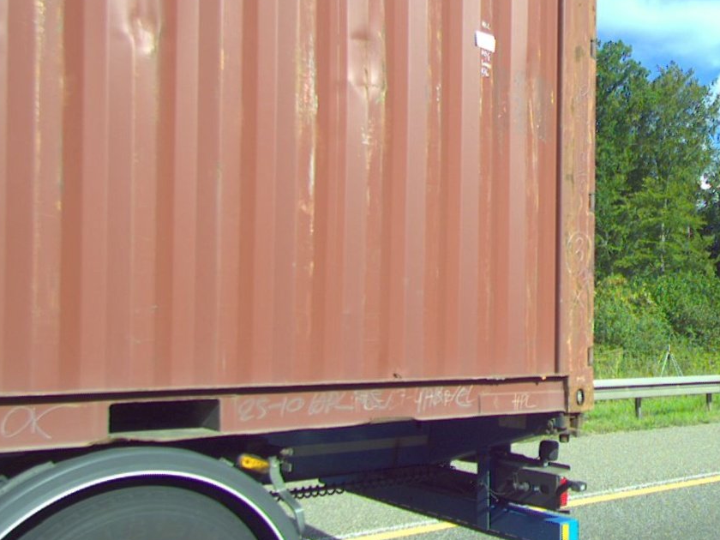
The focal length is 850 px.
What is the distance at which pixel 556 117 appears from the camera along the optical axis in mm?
3818

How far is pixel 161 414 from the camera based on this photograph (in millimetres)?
3475

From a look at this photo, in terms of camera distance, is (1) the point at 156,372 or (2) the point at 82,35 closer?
(2) the point at 82,35

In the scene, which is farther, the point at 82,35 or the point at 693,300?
the point at 693,300

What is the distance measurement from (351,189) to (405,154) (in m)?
0.28

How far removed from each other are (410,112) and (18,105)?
1.37 meters

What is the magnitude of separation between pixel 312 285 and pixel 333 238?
181 mm

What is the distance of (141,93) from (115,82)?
0.08m

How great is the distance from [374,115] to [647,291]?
27.1 metres

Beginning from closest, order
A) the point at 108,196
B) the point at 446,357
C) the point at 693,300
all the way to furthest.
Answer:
1. the point at 108,196
2. the point at 446,357
3. the point at 693,300

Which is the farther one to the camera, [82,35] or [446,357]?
[446,357]

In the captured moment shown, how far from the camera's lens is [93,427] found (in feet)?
9.35

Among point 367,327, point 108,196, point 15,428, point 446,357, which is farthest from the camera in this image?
point 446,357

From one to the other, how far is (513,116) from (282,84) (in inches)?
43.1

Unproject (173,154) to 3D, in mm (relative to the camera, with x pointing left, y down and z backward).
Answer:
(584, -352, -2898)

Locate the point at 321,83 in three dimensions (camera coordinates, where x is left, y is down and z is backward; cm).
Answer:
(13, -64, -315)

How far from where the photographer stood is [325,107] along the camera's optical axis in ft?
10.4

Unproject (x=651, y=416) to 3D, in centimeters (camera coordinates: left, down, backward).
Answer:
(-486, 233, -1355)

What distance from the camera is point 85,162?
108 inches

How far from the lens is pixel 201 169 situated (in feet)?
9.67

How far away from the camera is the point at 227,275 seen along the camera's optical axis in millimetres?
2964

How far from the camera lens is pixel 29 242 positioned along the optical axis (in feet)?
8.70

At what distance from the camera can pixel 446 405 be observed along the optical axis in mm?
3535
